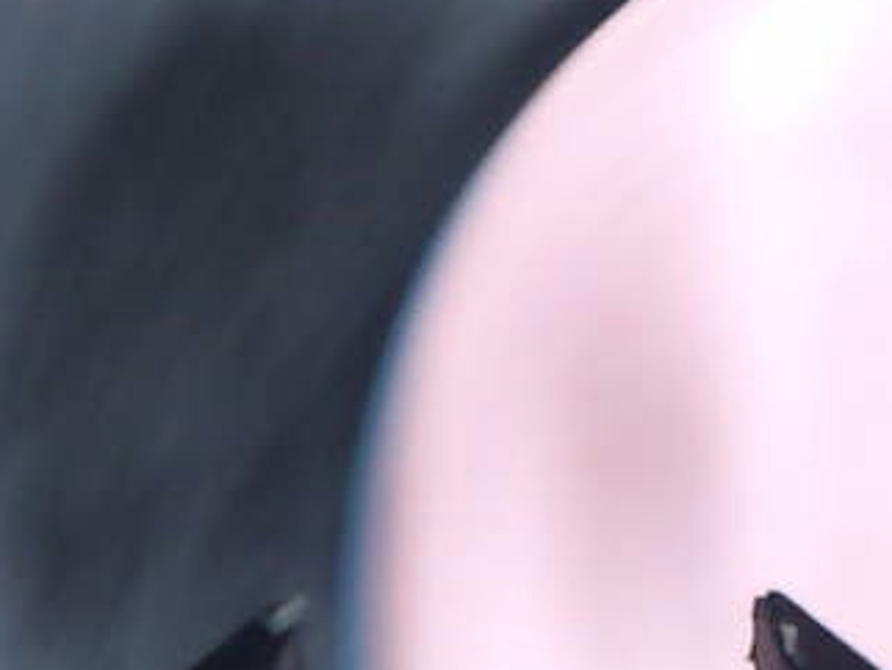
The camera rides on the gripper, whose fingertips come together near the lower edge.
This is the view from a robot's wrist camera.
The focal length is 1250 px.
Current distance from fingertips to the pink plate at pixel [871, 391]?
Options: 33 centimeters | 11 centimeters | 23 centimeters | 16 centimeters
11 centimeters
